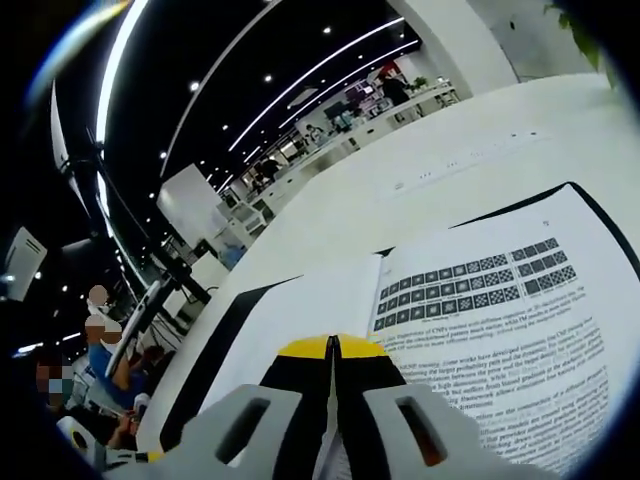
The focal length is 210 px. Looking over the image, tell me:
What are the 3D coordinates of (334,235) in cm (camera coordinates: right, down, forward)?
(0.8, -1.4, 30.2)

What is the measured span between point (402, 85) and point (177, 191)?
16.811 ft

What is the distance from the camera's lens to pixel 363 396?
0.056 m

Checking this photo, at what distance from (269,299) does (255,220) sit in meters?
2.963

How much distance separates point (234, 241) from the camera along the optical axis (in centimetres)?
382.2

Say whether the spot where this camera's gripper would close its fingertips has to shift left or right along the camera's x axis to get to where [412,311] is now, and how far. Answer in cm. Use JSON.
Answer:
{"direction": "right", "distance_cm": 4.7}

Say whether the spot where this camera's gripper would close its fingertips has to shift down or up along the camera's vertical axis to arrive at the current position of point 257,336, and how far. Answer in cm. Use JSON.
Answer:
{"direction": "down", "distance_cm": 4.1}

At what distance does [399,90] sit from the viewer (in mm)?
3085

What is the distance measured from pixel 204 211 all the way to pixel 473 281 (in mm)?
4811

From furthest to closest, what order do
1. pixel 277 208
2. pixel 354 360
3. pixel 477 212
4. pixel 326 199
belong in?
pixel 277 208, pixel 326 199, pixel 477 212, pixel 354 360

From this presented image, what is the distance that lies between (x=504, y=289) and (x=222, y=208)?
13.297ft

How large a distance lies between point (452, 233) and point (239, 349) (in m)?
0.250

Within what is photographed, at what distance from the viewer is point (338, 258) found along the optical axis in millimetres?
245

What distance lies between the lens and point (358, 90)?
12.362 feet

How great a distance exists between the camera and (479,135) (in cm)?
25.7

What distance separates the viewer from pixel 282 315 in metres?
0.214

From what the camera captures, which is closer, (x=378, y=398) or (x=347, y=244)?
(x=378, y=398)

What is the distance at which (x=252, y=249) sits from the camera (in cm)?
58.9

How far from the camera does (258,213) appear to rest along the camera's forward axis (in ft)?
9.613

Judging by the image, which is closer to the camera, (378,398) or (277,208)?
(378,398)

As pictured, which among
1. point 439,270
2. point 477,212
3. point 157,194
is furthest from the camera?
point 157,194

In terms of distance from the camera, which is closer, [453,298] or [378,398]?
[378,398]

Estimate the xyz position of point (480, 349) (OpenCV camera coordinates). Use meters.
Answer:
(0.071, 0.049, 0.071)

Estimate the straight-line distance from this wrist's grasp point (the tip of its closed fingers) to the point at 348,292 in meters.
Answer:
0.053

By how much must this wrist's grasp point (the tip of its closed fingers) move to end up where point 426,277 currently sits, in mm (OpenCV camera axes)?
(61, -40, 4)

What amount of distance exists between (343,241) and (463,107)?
62.4cm

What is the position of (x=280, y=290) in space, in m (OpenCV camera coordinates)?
(-0.062, 0.058, 0.264)
